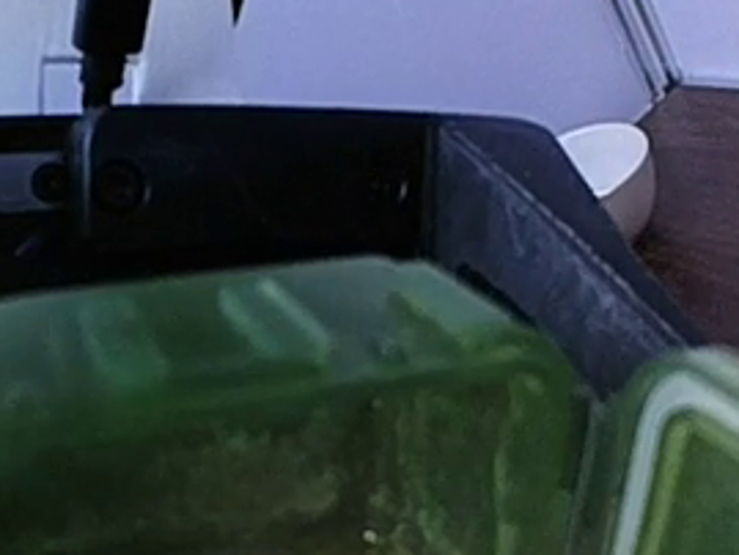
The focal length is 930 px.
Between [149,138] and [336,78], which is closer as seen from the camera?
[149,138]

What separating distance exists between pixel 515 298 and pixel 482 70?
69.5 centimetres

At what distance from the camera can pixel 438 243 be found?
0.455 feet

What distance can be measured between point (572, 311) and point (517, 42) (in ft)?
2.394

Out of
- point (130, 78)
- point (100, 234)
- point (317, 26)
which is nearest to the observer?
point (100, 234)

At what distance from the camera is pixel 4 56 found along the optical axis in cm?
13.6

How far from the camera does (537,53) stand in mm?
813

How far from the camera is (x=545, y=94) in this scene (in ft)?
2.704

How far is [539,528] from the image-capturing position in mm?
53

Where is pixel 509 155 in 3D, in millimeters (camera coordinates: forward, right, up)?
(130, 20, 17)

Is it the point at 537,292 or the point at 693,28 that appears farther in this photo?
the point at 693,28

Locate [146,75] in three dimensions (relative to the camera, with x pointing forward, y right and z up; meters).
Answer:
(0.143, -0.035, 0.032)

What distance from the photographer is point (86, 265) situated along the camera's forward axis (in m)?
0.128

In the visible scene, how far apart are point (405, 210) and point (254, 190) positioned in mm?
24

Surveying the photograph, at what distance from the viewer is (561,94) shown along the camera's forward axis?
0.834 metres

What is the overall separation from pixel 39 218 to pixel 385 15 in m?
0.642

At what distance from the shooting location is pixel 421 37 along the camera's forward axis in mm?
753

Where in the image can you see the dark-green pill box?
(179, 528)
